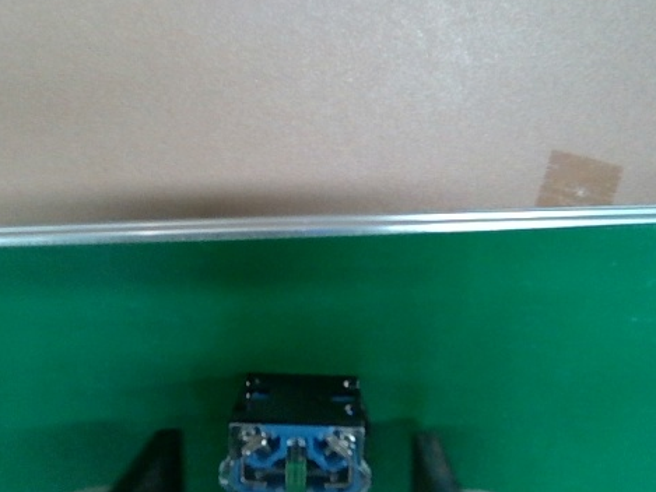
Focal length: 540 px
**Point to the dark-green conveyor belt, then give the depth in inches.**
(583, 343), 5.9 inches

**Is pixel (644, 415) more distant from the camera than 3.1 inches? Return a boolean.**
true

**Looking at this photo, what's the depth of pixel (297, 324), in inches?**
about 5.8 inches

